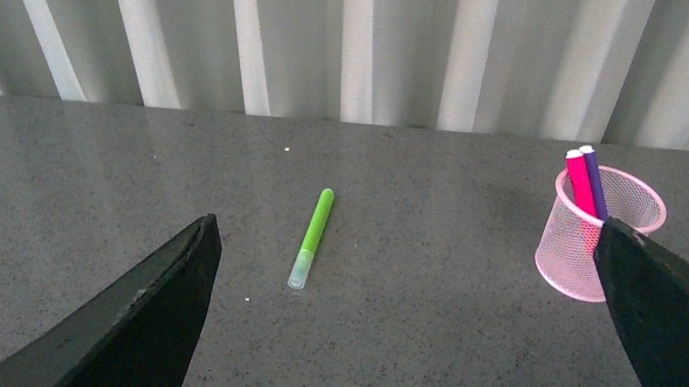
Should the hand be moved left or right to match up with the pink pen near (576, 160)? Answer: right
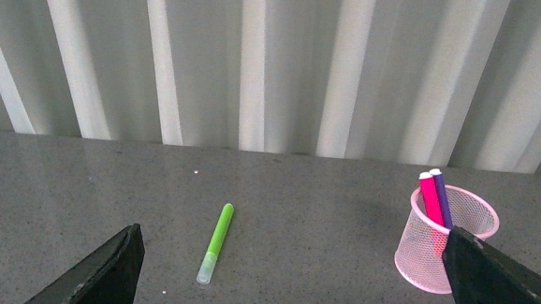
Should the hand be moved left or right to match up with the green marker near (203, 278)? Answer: left
